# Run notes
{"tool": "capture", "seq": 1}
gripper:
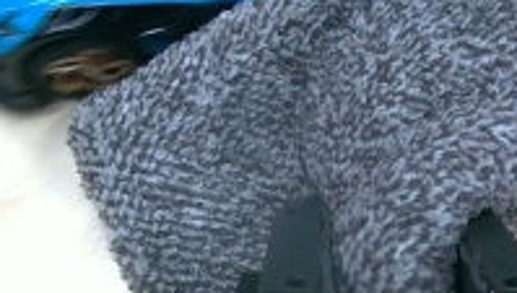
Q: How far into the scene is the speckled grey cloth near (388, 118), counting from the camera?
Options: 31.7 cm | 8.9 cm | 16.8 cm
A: 8.9 cm
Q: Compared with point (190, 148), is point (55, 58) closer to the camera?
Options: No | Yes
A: No
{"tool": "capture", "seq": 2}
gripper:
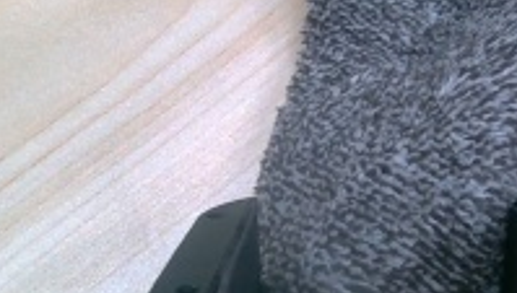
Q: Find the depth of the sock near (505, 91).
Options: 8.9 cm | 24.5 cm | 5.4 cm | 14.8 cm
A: 8.9 cm
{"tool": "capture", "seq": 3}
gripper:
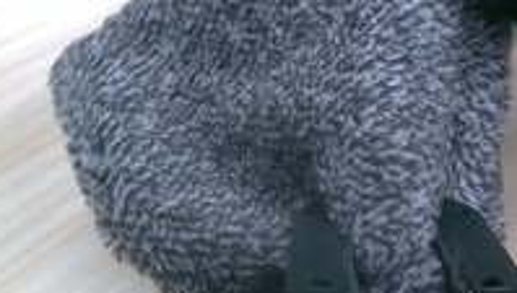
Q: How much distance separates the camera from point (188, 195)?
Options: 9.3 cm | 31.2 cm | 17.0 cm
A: 9.3 cm
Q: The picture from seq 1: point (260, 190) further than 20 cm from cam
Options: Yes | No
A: No
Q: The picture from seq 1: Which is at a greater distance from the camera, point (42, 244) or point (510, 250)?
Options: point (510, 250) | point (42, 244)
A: point (42, 244)
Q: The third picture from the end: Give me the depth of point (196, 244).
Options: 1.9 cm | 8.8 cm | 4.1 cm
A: 8.8 cm
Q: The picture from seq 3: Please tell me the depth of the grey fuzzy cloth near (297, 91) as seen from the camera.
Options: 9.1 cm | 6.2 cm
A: 9.1 cm
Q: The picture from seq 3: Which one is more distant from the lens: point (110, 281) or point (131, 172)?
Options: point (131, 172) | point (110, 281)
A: point (110, 281)
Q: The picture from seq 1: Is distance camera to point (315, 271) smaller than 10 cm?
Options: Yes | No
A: Yes
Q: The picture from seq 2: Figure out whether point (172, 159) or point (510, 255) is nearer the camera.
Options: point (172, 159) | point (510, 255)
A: point (510, 255)
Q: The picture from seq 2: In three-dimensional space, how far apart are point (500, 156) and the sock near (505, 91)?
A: 1.1 cm
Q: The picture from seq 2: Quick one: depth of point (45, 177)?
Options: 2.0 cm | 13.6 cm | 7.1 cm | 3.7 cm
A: 13.6 cm
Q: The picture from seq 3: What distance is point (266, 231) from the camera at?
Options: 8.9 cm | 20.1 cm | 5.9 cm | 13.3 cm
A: 8.9 cm
